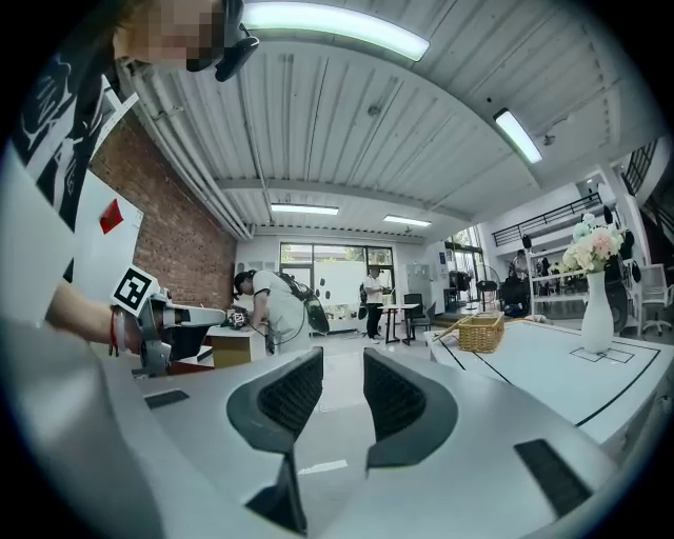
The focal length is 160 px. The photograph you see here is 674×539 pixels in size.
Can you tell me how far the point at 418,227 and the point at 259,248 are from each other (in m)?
4.648

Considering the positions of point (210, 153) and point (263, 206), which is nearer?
point (210, 153)

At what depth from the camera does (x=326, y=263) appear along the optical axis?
4672mm

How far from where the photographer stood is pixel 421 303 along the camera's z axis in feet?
13.078

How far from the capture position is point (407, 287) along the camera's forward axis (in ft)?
14.853

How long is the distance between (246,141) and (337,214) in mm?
2445

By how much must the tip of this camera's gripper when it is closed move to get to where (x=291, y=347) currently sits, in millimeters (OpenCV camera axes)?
(-445, 656, 1248)

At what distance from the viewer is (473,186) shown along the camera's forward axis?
7.739 ft

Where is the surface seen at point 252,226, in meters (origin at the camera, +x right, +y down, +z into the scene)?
(-2.328, -1.184, 3.818)

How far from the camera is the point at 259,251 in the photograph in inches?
158.05

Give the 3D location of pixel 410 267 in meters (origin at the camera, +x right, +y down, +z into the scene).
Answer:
(2.133, -0.107, 4.596)

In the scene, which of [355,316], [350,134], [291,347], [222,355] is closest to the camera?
[222,355]

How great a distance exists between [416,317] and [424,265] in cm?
186.9

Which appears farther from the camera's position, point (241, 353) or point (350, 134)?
point (350, 134)

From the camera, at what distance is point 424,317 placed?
3.677 metres

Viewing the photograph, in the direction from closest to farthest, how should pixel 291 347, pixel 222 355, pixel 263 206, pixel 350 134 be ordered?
1. pixel 222 355
2. pixel 291 347
3. pixel 350 134
4. pixel 263 206

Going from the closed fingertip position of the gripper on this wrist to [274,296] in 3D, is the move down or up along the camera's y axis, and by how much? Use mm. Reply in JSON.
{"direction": "down", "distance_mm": 167}

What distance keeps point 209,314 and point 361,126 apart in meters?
2.279

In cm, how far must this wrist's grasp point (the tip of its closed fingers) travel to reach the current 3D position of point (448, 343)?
67.9

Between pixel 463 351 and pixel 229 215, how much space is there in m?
3.701

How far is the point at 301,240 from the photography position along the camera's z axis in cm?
444.2

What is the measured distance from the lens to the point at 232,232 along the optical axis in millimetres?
3294

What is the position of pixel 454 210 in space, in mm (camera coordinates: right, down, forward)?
(2848, -1533, 3312)

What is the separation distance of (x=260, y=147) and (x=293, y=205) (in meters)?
1.060

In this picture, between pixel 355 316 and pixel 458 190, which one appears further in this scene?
pixel 355 316

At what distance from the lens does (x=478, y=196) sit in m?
2.614

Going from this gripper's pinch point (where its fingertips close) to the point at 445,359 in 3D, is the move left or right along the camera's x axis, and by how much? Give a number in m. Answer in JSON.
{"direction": "right", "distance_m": 0.352}
